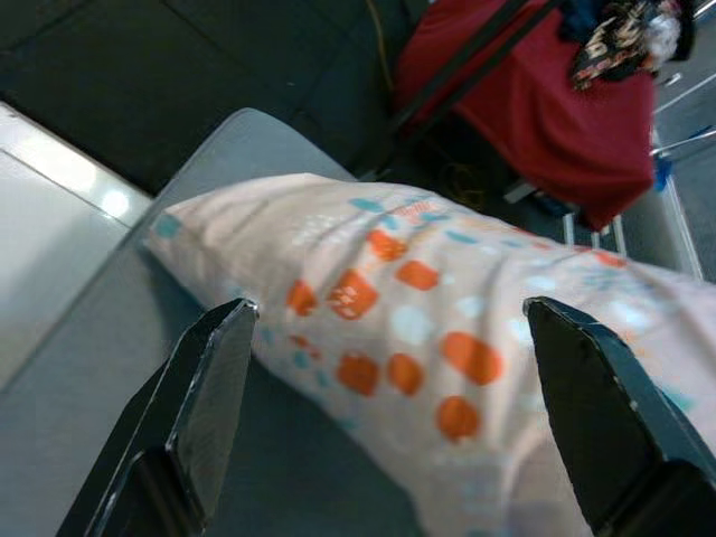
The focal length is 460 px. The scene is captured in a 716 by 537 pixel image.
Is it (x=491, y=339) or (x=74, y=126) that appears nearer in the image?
(x=491, y=339)

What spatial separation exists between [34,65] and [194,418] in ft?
3.628

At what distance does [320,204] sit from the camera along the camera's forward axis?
39.9 centimetres

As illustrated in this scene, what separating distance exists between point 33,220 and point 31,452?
59.3 centimetres

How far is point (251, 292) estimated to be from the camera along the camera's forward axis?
355mm

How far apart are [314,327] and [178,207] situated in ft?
0.656

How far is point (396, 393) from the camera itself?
0.281m

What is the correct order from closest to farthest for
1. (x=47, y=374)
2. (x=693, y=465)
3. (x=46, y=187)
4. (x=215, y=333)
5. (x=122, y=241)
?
(x=693, y=465) → (x=215, y=333) → (x=47, y=374) → (x=122, y=241) → (x=46, y=187)

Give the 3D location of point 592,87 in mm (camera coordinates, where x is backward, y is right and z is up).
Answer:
(-1340, 671, 520)

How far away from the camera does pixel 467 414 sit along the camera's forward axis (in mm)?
251

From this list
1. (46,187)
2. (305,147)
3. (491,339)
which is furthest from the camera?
(46,187)

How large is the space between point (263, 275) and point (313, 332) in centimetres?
6.6

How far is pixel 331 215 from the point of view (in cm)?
38.6

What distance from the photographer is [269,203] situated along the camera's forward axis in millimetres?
401

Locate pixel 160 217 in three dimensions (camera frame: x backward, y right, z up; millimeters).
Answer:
(-436, -193, 45)

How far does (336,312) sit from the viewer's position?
0.316 m

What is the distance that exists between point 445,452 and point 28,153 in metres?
0.914

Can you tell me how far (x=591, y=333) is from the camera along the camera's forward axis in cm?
8.7

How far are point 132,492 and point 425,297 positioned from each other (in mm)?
253

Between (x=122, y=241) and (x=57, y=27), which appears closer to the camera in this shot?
(x=122, y=241)

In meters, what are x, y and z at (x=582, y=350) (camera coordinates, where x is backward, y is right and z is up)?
(-0.088, 0.042, -0.016)

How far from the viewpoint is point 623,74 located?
1.337m

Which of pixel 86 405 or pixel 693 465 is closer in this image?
pixel 693 465
